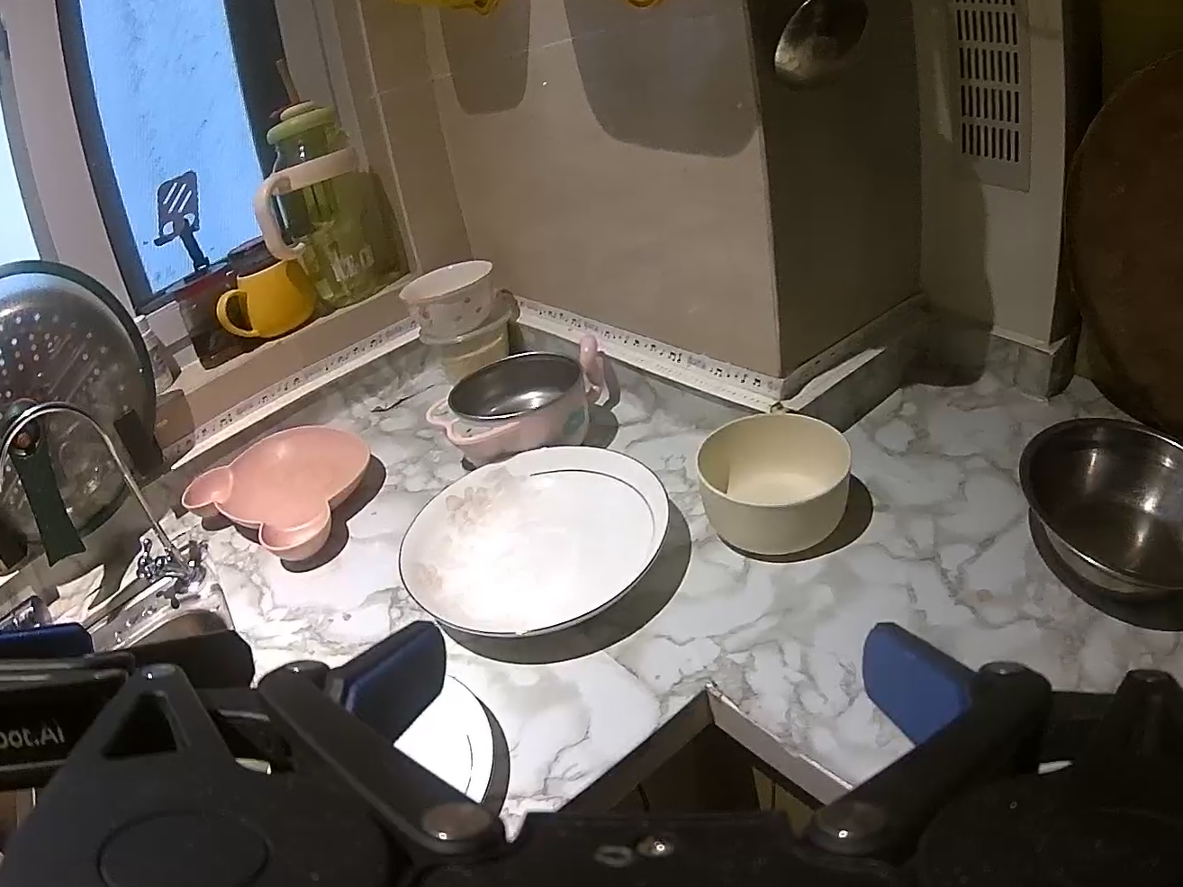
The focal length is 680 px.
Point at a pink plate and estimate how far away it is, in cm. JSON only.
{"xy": [284, 485], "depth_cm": 63.1}
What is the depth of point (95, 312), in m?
0.50
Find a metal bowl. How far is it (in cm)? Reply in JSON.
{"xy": [1139, 513], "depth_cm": 42.0}
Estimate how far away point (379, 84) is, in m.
0.64
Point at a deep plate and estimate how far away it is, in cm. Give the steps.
Position in the image: (534, 542)
Opposite edges: (409, 591), (664, 493)
Apparent size = √((664 - 409)² + (591 - 493)²) = 273 px
Physical size ≈ 19.5 cm
Distance from the camera = focal length × physical size / apparent size = 680 × 19.5 / 273 = 48.6 cm
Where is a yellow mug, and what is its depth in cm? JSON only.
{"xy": [278, 298], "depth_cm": 66.1}
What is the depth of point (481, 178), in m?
0.70
